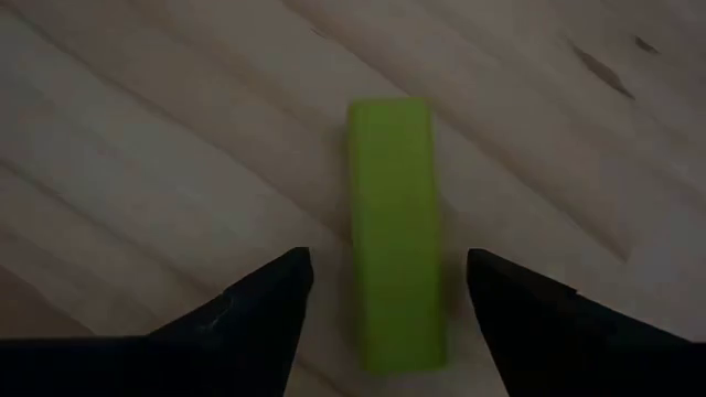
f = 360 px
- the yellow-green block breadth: 23 mm
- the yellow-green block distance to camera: 99 mm
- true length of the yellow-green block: 75 mm
